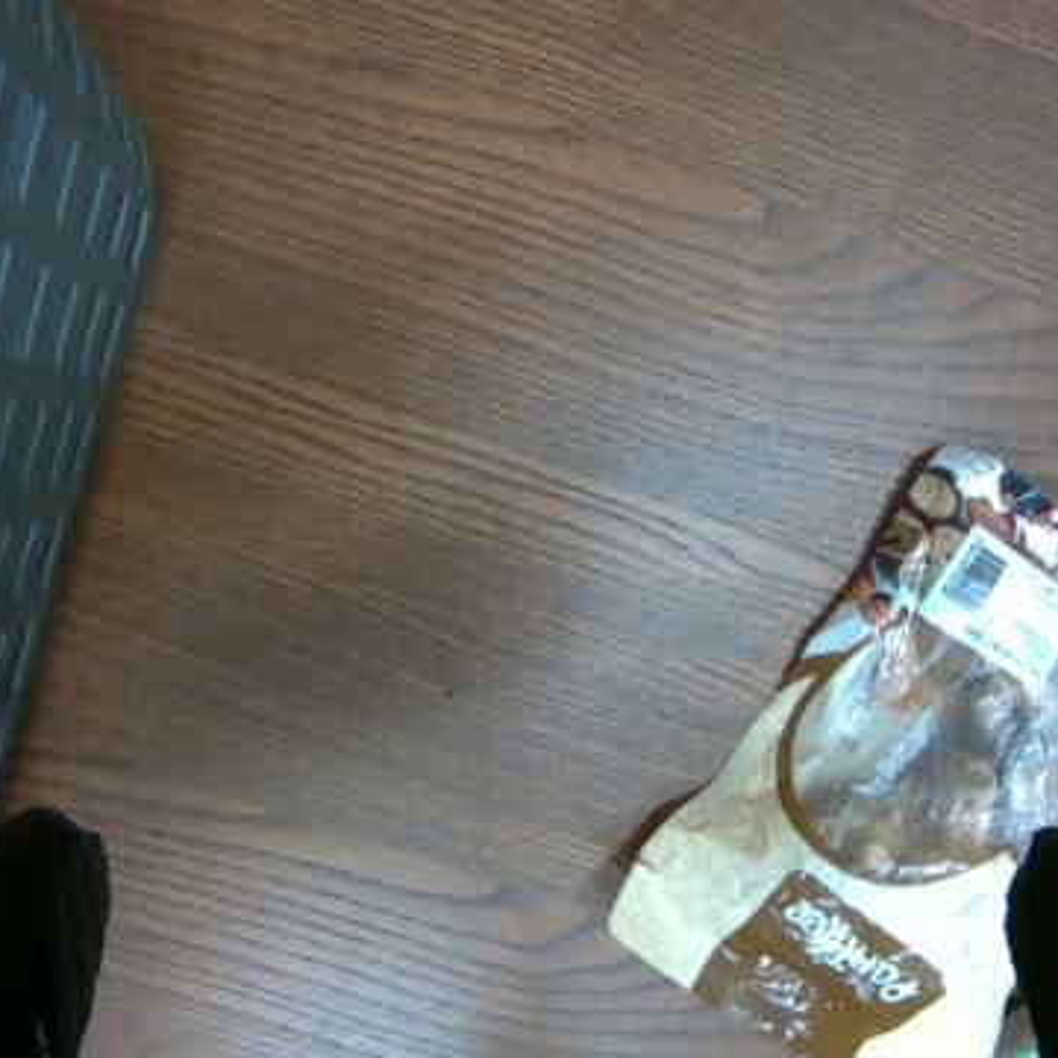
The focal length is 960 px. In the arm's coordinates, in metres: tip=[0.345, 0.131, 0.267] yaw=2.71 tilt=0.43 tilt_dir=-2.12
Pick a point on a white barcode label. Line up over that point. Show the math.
White barcode label: pixel (1000, 606)
Going straight down, the gripper lands at: (507, 598)
Error right in the image ≈ 0.178 m
Error up in the image ≈ 0.001 m
Image right, in the arm's axes = (cos(yaw), sin(yaw)) = (cos(2.71), sin(2.71)) = (-0.908, 0.418)
Image up, in the arm's axes = (-sin(yaw), cos(yaw)) = (-0.418, -0.908)
Move = error right × image right + error up × image up = 0.178 × (-0.908, 0.418) + 0.001 × (-0.418, -0.908) = (-0.162, 0.073) m
New position = tip + move = (0.345, 0.131) + (-0.162, 0.073) = (0.183, 0.204) m
Length of the move = √((-0.162)² + 0.073²) = 0.178 m
Lined up to begin with (within 0.02 m)? 0.178 ≥ 0.02, so no
